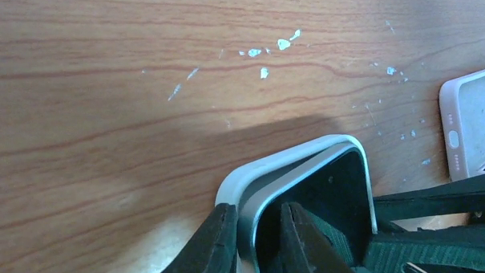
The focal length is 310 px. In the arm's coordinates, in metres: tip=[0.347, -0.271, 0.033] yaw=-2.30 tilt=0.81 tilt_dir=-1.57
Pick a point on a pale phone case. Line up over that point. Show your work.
Pale phone case: at (476, 100)
Spot straight below the gripper: (258, 222)
Offset right in the picture ~ 0.222 m
Offset up in the picture ~ 0.051 m
Picture right, in the arm's axes = (cos(yaw), sin(yaw)) = (cos(-2.30), sin(-2.30)) = (-0.666, -0.746)
Picture up, in the arm's axes = (-sin(yaw), cos(yaw)) = (0.746, -0.666)
Move = offset right * picture right + offset up * picture up = 0.222 * (-0.666, -0.746) + 0.051 * (0.746, -0.666) = (-0.110, -0.200) m
Target = tip + move = (0.347, -0.271) + (-0.110, -0.200) = (0.237, -0.471) m
Length of the move = sqrt((-0.110)**2 + (-0.200)**2) = 0.228 m
Already lined up (within 0.02 m)? 0.228 >= 0.02, so no
